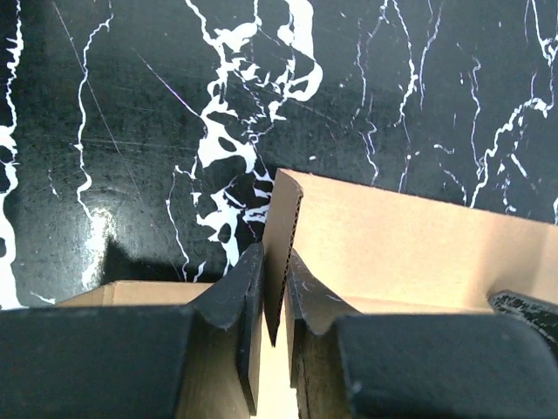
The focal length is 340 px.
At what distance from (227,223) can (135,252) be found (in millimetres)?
45

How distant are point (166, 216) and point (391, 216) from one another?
0.381ft

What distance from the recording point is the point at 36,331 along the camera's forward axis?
1.27 inches

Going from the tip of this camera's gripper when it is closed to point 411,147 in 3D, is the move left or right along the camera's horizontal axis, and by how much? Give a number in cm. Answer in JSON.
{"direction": "right", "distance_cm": 7.3}

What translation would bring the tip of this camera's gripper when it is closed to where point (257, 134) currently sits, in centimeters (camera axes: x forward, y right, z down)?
(1.5, -0.9, -5.7)

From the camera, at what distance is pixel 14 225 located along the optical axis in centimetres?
14.7

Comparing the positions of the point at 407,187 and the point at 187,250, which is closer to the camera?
the point at 187,250

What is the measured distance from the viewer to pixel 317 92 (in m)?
0.17

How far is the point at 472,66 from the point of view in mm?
184

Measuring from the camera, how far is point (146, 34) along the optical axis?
149 millimetres

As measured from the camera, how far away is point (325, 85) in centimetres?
16.8

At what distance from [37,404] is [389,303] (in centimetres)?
18.6

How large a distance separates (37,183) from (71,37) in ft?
0.21

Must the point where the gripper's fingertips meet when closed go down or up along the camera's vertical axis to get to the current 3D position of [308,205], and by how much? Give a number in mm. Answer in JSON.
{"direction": "up", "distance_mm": 23}

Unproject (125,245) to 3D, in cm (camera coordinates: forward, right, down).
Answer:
(15.8, -7.2, 1.5)

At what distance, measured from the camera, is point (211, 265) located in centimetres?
16.8

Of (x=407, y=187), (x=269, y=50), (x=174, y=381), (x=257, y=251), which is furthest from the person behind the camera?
(x=407, y=187)

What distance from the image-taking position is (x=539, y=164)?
20.2cm

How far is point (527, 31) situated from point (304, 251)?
0.17m

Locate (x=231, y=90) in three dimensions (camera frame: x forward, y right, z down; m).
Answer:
(0.159, -0.023, -0.057)

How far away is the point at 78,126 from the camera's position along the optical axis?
0.484 feet

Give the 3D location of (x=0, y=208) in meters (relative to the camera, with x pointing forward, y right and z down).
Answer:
(0.145, -0.121, -0.002)

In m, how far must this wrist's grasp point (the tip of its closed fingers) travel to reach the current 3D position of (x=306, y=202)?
0.04

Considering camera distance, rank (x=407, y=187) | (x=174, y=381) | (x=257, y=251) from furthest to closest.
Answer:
1. (x=407, y=187)
2. (x=257, y=251)
3. (x=174, y=381)

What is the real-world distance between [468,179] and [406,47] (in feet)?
0.27

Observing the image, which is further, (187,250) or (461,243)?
(461,243)
